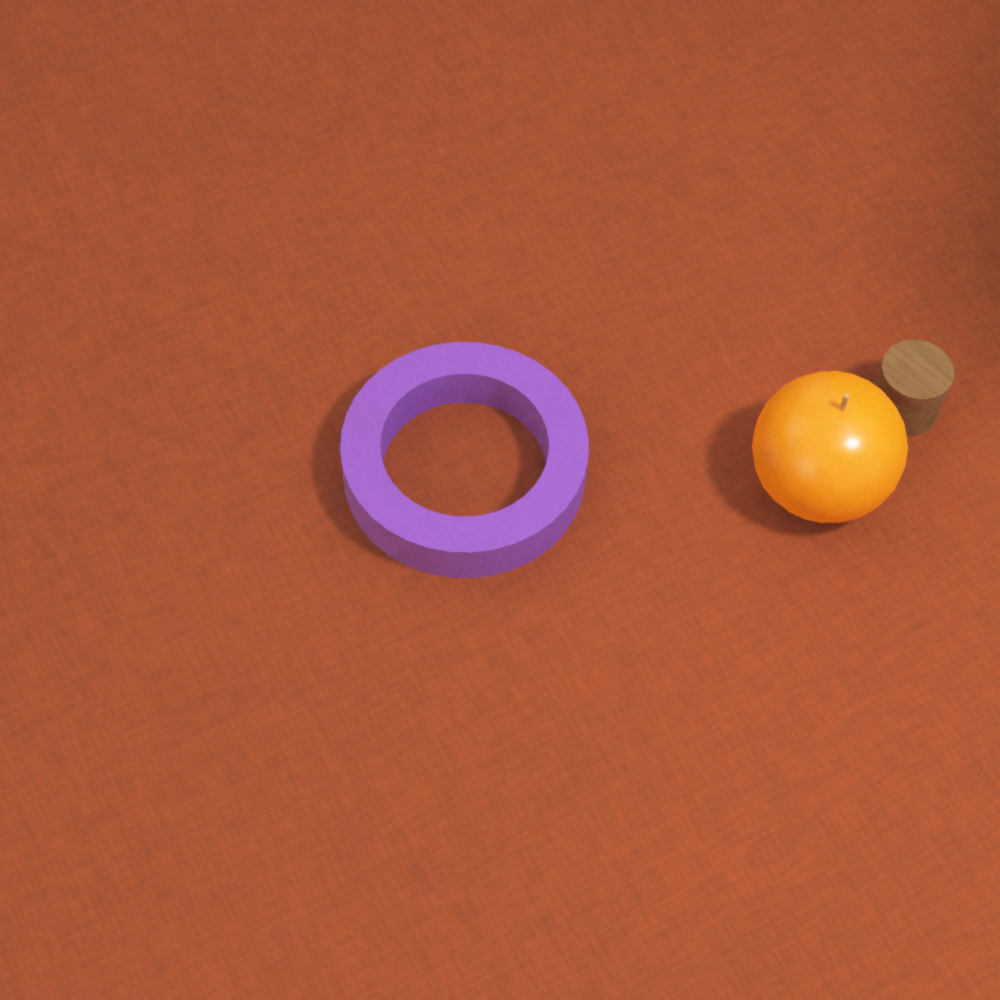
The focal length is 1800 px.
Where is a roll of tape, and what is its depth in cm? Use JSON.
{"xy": [461, 535], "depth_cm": 78.4}
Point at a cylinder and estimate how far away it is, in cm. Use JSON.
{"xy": [916, 382], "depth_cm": 82.0}
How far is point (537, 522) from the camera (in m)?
0.788
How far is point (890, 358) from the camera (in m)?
0.826
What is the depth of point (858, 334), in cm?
87.2
